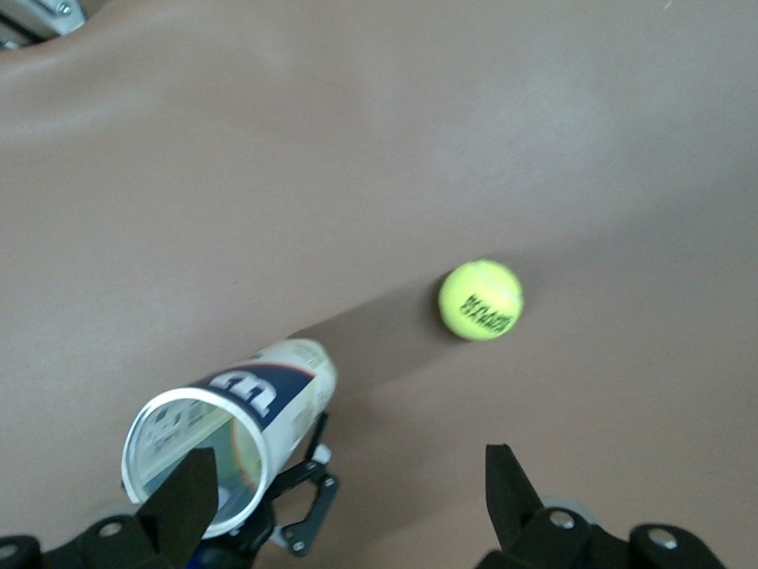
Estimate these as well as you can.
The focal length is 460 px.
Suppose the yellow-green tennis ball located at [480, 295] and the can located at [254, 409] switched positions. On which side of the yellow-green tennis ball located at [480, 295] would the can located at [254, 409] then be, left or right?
Right.
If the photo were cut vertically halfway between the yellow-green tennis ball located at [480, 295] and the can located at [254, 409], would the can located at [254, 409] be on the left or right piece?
Left.
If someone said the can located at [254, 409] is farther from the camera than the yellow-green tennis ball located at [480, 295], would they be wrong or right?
Wrong.
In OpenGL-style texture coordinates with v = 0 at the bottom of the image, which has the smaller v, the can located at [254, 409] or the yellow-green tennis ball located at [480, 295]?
The can.
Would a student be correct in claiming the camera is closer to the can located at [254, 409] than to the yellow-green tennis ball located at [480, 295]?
Yes.
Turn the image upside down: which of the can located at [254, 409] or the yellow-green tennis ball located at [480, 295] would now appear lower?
The yellow-green tennis ball.
